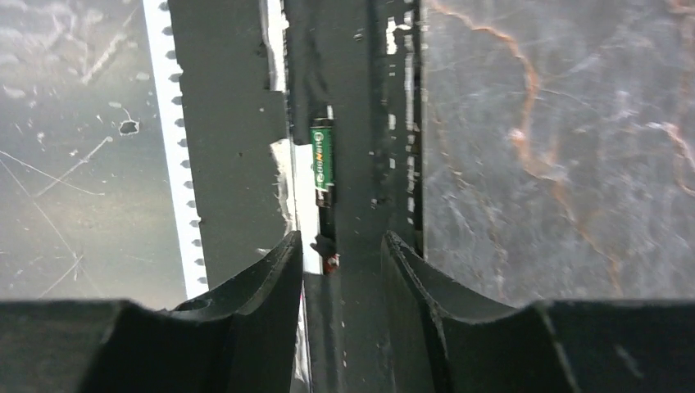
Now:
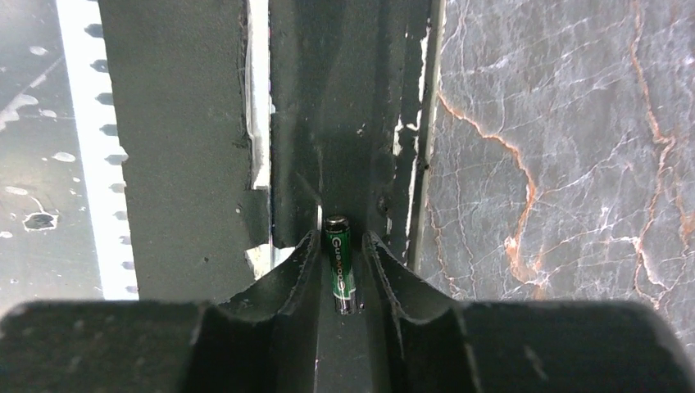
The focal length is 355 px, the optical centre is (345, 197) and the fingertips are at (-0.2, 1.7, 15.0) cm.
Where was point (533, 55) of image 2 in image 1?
out of view
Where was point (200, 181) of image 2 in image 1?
[232, 86]
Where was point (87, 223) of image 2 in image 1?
[158, 127]
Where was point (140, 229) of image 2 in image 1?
[192, 129]
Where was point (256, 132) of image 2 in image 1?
[272, 42]
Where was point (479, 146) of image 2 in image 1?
[470, 39]
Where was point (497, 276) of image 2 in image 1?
[507, 170]
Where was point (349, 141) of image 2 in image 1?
[350, 45]
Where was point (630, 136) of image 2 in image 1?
[641, 9]
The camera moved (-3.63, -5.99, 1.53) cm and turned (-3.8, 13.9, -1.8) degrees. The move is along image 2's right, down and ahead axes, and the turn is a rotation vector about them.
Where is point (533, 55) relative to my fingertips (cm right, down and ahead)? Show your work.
In image 1: out of view, so can't triangulate
Depth: about 14.0 cm
Right of the camera = (x - centre x) * depth / focal length = (533 - 345) * 14.0 / 355 = 7.4 cm
Down from the camera = (y - centre y) * depth / focal length = (55 - 197) * 14.0 / 355 = -5.6 cm
From the fingertips = (right, down, depth) - fingertips = (7.4, -5.6, 14.0) - (-0.2, 1.7, 15.0) = (7.6, -7.3, -1.0) cm
Would the fingertips close on that exact spot? no
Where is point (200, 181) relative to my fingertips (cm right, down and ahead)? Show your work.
In image 1: (232, 86)
Lens distortion: small
With the camera's turn undone = (232, 86) rotated by (3.8, -13.9, 1.8) degrees = (127, 39)
Disparity in y = 39 - 181 = -142 px
Pixels from centre = 39 - 197 = -158 px
Depth = (focal length * move down - pixels from centre * move ahead) / disparity = (355 * (-5.99) - (-158) * 1.53) / (-142) = (-2126.45 - (-241.74)) / (-142) = -1884.71 / (-142) = 13.3 cm
Right of the camera = (x - centre x) * depth / focal length = (200 - 345) * 13.3 / 355 = -5.4 cm
Down from the camera = (y - centre y) * depth / focal length = (181 - 197) * 13.3 / 355 = -0.6 cm
From the fingertips = (right, down, depth) - fingertips = (-5.4, -0.6, 13.3) - (-0.2, 1.7, 15.0) = (-5.2, -2.3, -1.7) cm
Would the fingertips close on that exact spot? no
